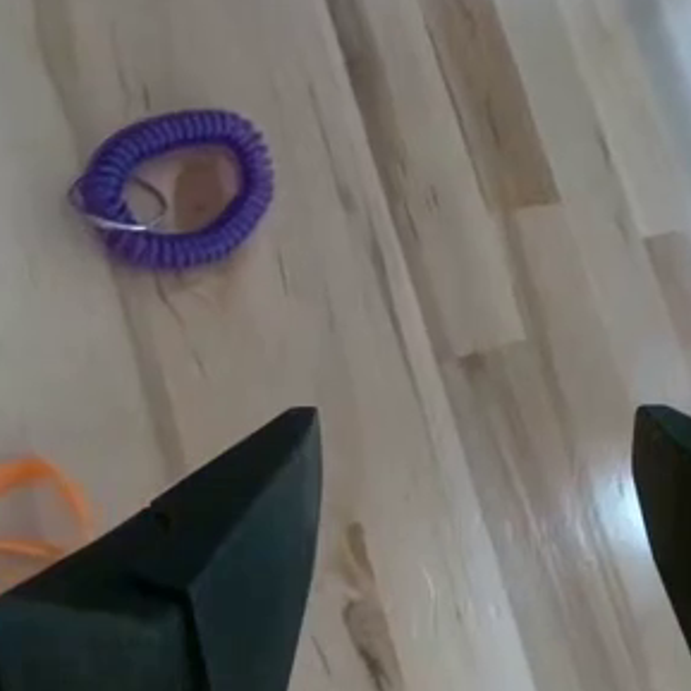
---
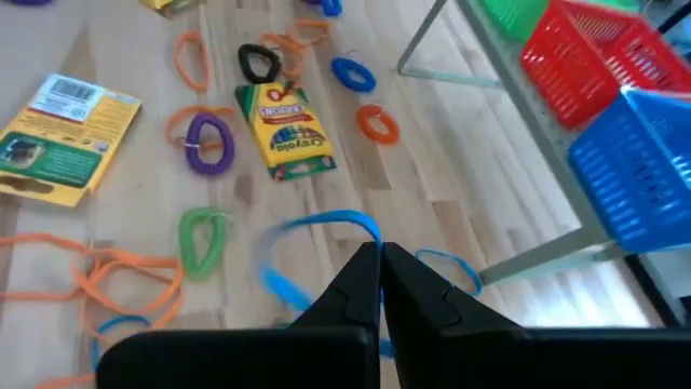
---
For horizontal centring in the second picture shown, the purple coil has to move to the right.
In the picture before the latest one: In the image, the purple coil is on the left.
